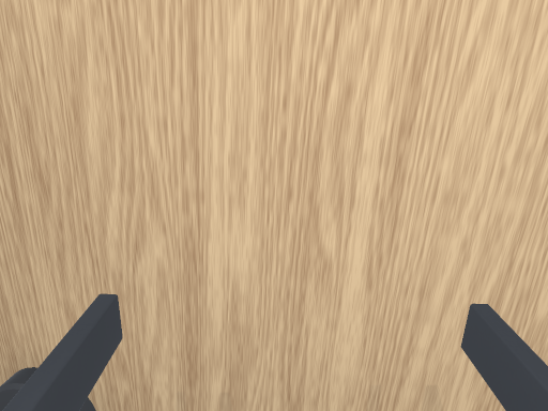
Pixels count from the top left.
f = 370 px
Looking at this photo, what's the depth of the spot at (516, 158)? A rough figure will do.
About 179 mm.
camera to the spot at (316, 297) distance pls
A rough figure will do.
About 228 mm.
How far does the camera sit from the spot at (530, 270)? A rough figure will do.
About 194 mm.
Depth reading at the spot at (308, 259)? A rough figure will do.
About 221 mm.
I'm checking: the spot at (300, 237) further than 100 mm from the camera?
Yes.
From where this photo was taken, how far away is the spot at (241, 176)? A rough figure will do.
About 212 mm.
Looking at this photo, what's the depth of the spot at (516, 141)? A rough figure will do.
About 176 mm.
